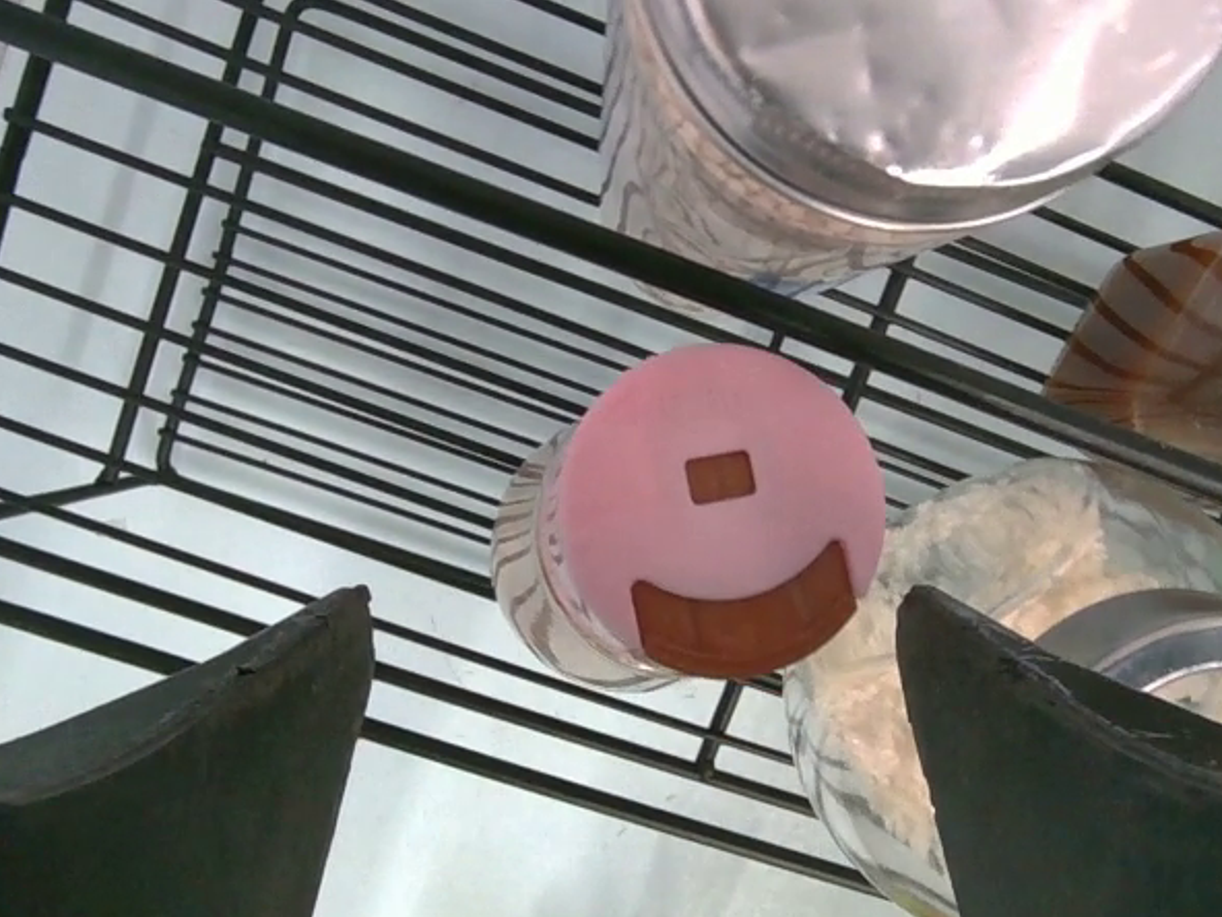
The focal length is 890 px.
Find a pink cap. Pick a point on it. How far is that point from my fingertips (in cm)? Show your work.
Where the fingertips would meet: pixel (634, 607), depth ≈ 14.9 cm
Pink cap: pixel (719, 492), depth ≈ 12.3 cm
Forward = object depth − fingertip depth = 12.3 − 14.9 = -2.6 cm
Right of the fingertips ≈ 1.2 cm
Down from the fingertips ≈ -1.9 cm
Total distance = √(forward² + right² + down²) = √((-2.6)² + 1.2² + (-1.9)²) = 3.4 cm
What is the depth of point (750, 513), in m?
0.12
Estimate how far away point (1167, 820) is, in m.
0.07
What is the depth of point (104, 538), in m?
0.36
